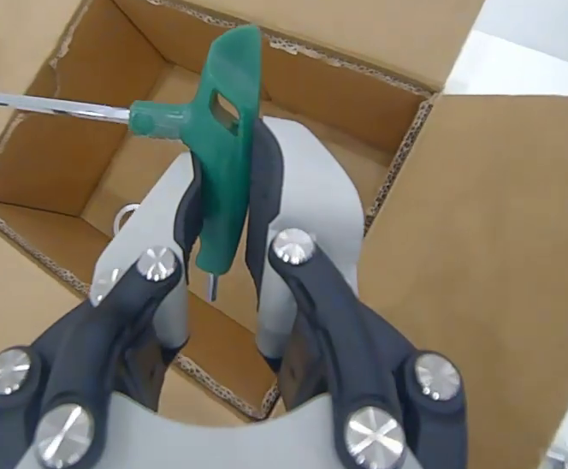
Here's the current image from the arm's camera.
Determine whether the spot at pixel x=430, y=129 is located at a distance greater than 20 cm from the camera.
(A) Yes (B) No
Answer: A
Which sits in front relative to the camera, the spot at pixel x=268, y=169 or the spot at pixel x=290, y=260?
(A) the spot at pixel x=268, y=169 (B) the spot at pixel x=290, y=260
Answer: B
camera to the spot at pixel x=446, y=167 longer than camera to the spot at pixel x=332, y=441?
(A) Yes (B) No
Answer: A
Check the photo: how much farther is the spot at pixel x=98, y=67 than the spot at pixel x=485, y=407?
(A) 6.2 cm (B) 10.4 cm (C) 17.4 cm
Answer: C
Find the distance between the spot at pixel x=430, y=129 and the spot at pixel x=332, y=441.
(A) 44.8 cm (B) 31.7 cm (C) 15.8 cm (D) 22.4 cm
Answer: D
